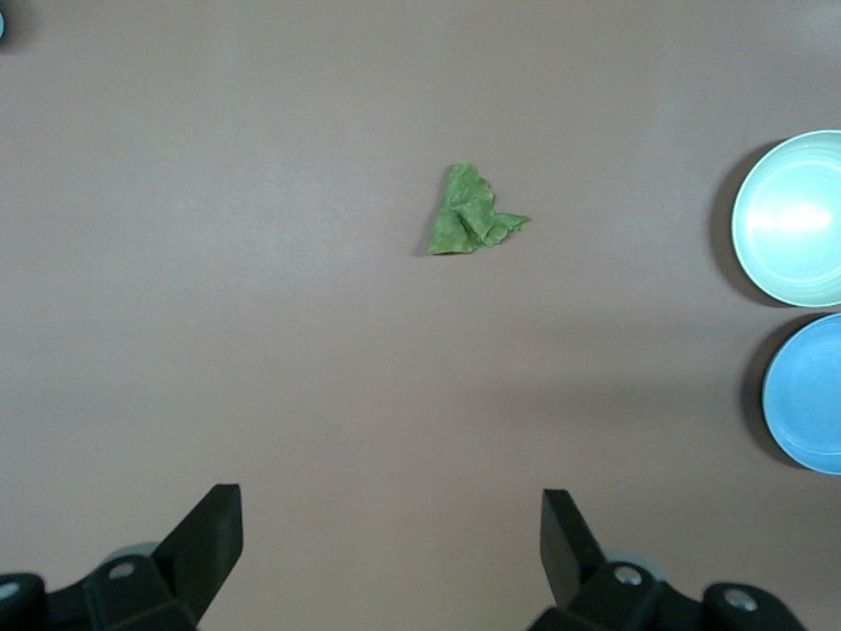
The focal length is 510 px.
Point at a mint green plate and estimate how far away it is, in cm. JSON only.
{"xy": [786, 210], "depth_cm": 59.2}
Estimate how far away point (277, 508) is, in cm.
65.0
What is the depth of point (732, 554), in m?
0.64
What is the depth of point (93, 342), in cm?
63.3
